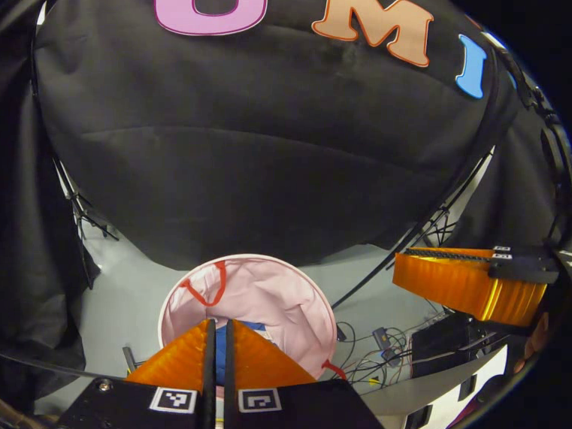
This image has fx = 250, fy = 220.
**What distance is the spot at pixel <324, 272> from the camera at? Round it.**
68 cm.

**what is distance of the spot at pixel <105, 393> to the camera
Round it.**
4 cm.

**What's the depth of the spot at pixel <307, 267> in this frame? Round it.**
69 cm.

**does the spot at pixel <110, 381> sit closer to the lens than the spot at pixel <247, 368> does
Write 1 for yes and 0 for no.**
1

**Depth of the spot at pixel <231, 348> from the viewer? Round it.**
10 cm.

**Less than 30 cm between the lens and the spot at pixel <331, 285>? Write 1 for yes and 0 for no.**
0

**Any idea how far the spot at pixel <247, 368> is from the spot at pixel <105, 393>? Round it.**
6 cm.

